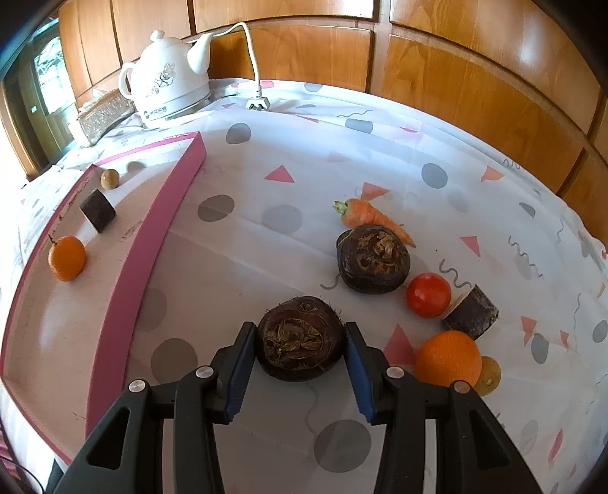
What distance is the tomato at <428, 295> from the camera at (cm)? It's 11.5cm away.
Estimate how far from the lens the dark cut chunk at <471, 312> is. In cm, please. Depth: 10.0cm.
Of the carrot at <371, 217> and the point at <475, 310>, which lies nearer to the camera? The point at <475, 310>, it seems.
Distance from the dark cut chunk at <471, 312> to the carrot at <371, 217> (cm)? Close to 8.8cm.
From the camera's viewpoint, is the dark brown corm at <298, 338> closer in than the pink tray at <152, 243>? yes
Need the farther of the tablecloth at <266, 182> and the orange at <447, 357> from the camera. Farther: the tablecloth
